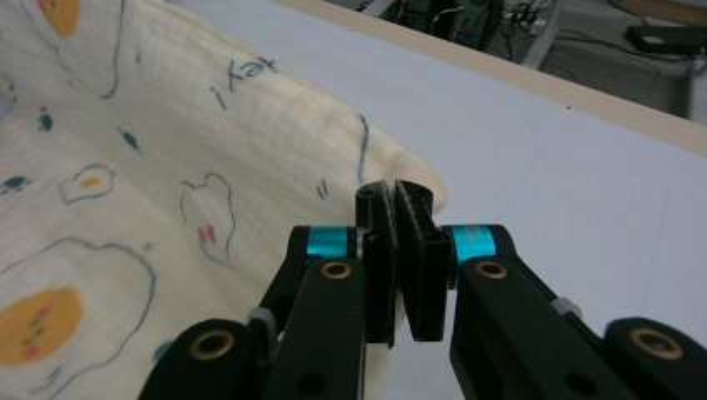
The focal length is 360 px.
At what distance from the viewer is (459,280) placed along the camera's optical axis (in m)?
0.071

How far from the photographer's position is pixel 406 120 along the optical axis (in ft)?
0.815

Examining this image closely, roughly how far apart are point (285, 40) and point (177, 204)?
20.1 centimetres

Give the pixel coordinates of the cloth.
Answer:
(167, 167)

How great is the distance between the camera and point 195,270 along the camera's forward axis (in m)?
0.172

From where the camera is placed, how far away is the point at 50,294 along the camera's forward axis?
0.541ft

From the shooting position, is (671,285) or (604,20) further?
(604,20)

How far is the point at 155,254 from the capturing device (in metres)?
0.179

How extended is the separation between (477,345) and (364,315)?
0.023 metres

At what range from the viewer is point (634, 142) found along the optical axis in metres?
0.235

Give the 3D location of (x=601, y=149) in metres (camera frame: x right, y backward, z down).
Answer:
(0.159, -0.230, -0.032)

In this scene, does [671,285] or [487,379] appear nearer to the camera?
[487,379]

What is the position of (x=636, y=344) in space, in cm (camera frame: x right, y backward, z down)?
(4.3, -5.4, 2.2)

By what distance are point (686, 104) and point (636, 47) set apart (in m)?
0.490

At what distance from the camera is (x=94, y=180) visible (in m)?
0.212

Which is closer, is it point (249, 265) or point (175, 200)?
point (249, 265)

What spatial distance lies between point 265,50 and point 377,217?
27.4 cm

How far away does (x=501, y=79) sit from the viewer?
11.92 inches
